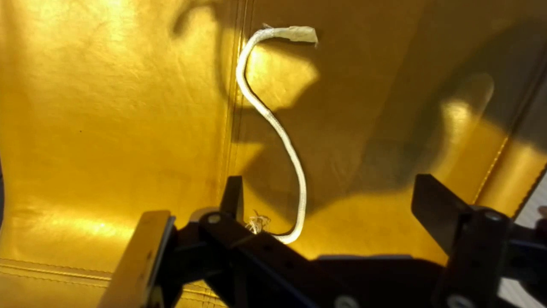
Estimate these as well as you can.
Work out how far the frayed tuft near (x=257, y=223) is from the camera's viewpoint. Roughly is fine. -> 0.29 m.
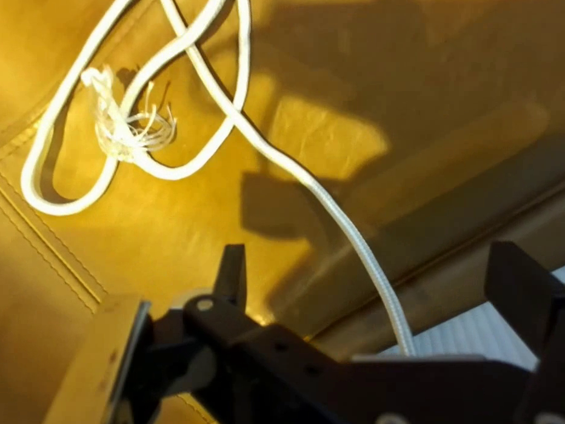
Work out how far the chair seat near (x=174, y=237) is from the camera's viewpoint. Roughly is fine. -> 0.26 m.
